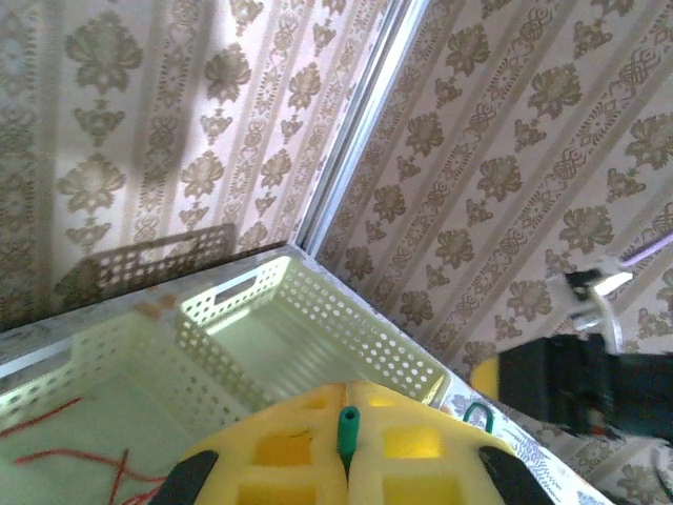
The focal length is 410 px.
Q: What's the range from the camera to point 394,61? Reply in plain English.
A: Estimated at 65.9 cm.
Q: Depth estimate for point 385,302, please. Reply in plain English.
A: It's 78.6 cm away.
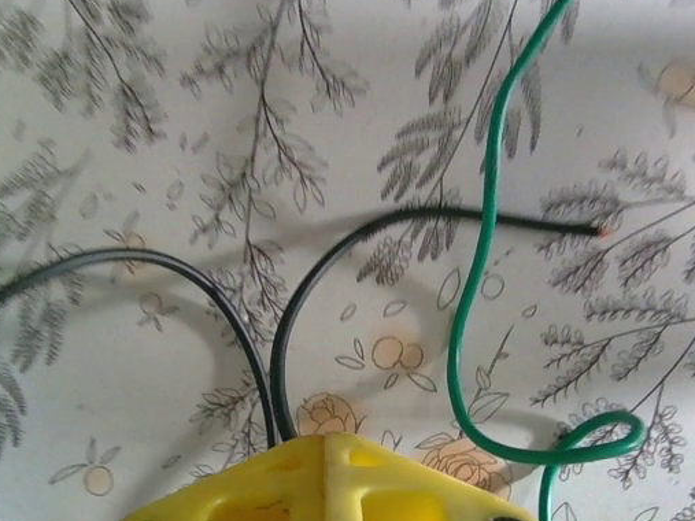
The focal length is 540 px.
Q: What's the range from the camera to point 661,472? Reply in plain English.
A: Estimated at 14.5 cm.
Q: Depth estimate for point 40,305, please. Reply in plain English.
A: It's 13.9 cm away.
